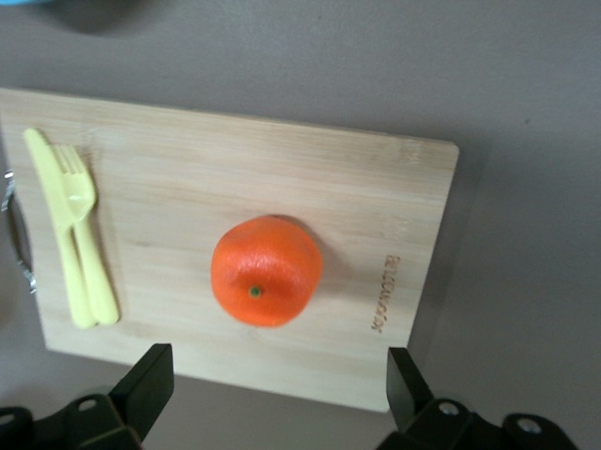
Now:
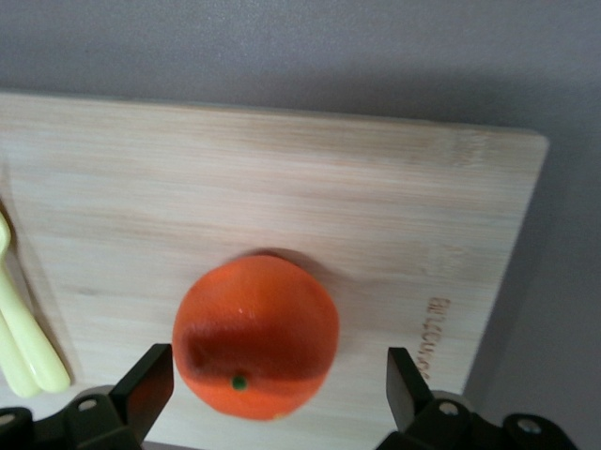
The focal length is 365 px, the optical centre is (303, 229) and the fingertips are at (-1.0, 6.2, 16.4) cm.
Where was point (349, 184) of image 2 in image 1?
[333, 171]
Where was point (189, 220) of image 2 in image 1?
[223, 193]
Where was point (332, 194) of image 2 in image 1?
[321, 178]
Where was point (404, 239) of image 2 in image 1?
[368, 211]
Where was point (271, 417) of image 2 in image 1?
[273, 324]
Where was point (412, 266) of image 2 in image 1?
[374, 231]
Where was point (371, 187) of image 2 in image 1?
[347, 174]
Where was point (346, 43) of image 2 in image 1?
[335, 81]
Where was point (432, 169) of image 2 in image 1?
[386, 163]
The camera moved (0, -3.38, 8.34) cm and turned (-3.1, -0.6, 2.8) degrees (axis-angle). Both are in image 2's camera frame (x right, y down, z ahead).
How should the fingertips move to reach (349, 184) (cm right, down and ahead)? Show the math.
In image 1: (333, 171)
Lens distortion: small
Corrected for the turn = (333, 171) rotated by (3.1, 0.6, -2.8) degrees = (334, 149)
Shift in y = 149 - 184 = -35 px
Pixels from centre = 149 - 229 = -80 px
Depth = (focal length * move down - pixels from centre * move ahead) / shift = (365 * (-3.38) - (-80) * 8.34) / (-35) = (-1233.7 - (-667.2)) / (-35) = -566.5 / (-35) = 16.2 cm
Right of the camera = (x - centre x) * depth / focal length = (349 - 303) * 16.2 / 365 = 2.0 cm
Down from the camera = (y - centre y) * depth / focal length = (184 - 229) * 16.2 / 365 = -2.0 cm
From the fingertips = (right, down, depth) - fingertips = (2.0, -2.0, 16.2) - (-1.0, 6.2, 16.4) = (3.0, -8.2, -0.2) cm
Would closing now pinch that exact spot? no
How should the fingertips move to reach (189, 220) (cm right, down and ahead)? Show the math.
In image 1: (223, 193)
Lens distortion: small
Corrected for the turn = (223, 193) rotated by (3.1, 0.6, -2.8) degrees = (224, 177)
Shift in y = 177 - 220 = -43 px
Pixels from centre = 177 - 229 = -52 px
Depth = (focal length * move down - pixels from centre * move ahead) / shift = (365 * (-3.38) - (-52) * 8.34) / (-43) = (-1233.7 - (-433.68)) / (-43) = -800.02 / (-43) = 18.6 cm
Right of the camera = (x - centre x) * depth / focal length = (189 - 303) * 18.6 / 365 = -5.8 cm
Down from the camera = (y - centre y) * depth / focal length = (220 - 229) * 18.6 / 365 = -0.5 cm
From the fingertips = (right, down, depth) - fingertips = (-5.8, -0.5, 18.6) - (-1.0, 6.2, 16.4) = (-4.8, -6.7, 2.2) cm
Would closing now pinch that exact spot? no
